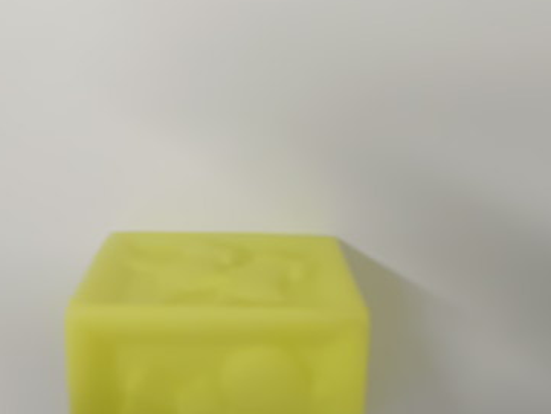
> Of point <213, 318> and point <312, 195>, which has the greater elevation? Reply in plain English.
Point <213, 318> is higher.
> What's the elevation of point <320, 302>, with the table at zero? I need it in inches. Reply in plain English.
Its height is 1.6 in.
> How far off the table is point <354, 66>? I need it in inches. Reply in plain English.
It's 0.0 in up.
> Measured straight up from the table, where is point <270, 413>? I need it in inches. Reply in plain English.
Its height is 1.8 in.
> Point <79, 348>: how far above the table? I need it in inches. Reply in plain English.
Its height is 1.9 in.
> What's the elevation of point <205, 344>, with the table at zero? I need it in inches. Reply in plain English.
It's 1.9 in up.
